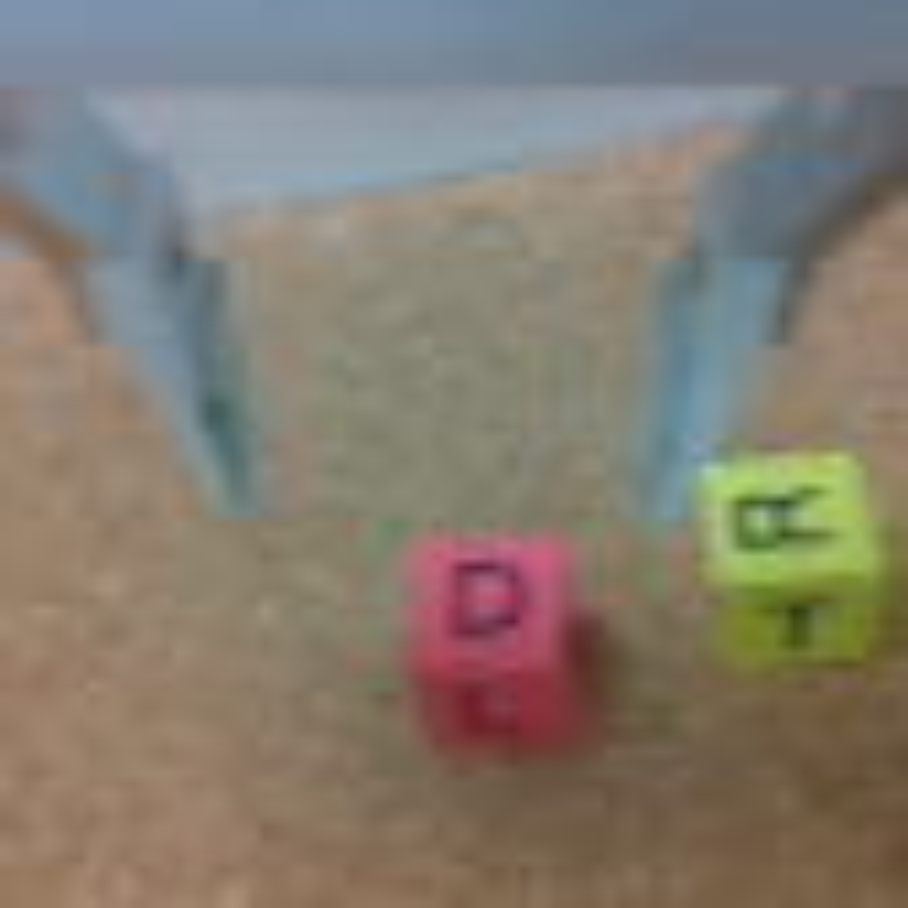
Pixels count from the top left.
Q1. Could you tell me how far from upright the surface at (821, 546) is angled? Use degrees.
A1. 87°

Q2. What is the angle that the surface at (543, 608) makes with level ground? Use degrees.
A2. 1°

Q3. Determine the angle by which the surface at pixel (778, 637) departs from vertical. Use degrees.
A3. 3°

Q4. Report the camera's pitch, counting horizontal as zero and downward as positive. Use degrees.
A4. 49°

